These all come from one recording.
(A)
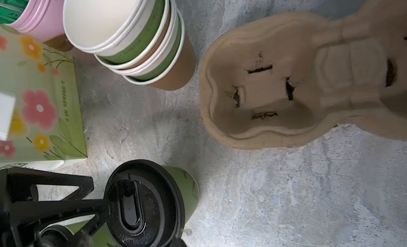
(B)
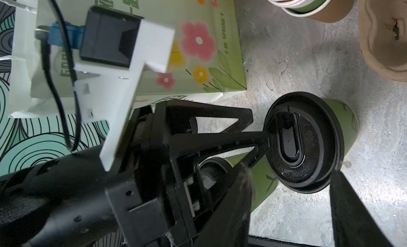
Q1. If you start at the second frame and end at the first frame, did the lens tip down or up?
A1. Up.

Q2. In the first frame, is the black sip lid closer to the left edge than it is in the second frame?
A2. Yes.

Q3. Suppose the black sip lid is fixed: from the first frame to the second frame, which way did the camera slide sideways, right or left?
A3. Left.

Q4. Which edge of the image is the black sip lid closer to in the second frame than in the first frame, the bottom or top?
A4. Top.

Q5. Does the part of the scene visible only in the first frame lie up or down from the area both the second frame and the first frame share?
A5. Up.

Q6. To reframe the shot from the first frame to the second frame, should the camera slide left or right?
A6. Left.

